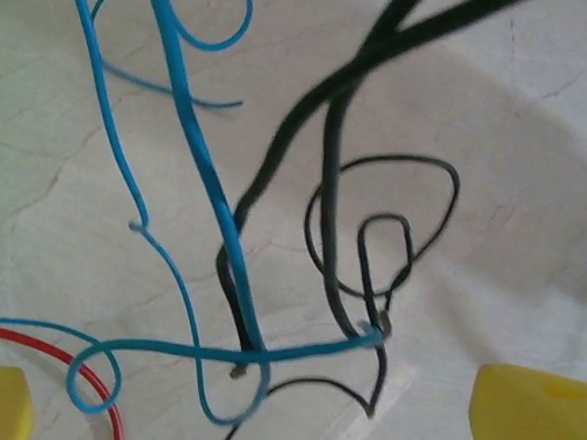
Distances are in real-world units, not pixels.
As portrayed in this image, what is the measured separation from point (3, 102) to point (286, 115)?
0.384 ft

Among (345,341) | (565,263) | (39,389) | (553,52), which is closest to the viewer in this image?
(39,389)

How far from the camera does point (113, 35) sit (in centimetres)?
21.8

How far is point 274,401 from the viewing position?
0.209m

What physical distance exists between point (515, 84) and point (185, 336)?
20.2 cm

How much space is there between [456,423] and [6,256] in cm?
19.1

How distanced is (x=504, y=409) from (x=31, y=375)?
163 millimetres

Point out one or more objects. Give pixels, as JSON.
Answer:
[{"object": "tangled cables", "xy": [228, 316]}]

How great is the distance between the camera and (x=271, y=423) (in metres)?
0.207

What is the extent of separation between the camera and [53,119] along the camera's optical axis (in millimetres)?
205

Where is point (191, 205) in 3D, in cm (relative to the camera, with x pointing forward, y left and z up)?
(21.4, 4.2, 0.6)

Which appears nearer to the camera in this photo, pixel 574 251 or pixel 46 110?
pixel 46 110

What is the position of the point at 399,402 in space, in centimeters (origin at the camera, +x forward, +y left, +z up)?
(22.4, -4.2, -7.4)

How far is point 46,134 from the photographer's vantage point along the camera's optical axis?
203mm

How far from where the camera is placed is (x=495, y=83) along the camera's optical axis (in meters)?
0.270

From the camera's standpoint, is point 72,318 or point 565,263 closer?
point 72,318

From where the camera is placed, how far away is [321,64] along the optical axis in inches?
9.62

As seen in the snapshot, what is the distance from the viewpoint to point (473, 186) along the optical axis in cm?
25.4
